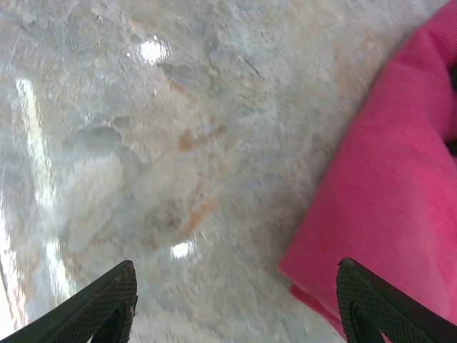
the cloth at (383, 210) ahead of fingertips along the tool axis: 0.057m.
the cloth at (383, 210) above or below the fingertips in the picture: Above.
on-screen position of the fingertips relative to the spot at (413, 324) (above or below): Above.
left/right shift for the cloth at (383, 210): Right: 0.080m.
